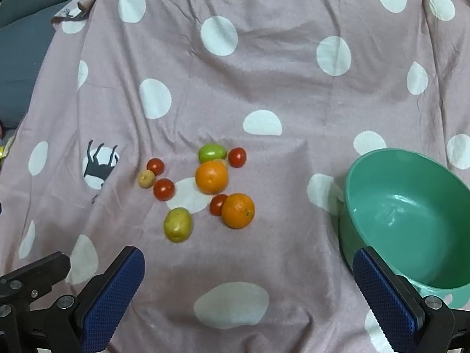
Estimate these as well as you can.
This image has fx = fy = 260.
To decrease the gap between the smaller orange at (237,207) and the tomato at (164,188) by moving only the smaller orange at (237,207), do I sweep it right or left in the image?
Left
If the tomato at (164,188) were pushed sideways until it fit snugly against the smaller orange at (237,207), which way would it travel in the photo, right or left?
Right
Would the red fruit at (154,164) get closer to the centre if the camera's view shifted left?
Yes
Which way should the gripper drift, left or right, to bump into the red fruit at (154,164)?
Left
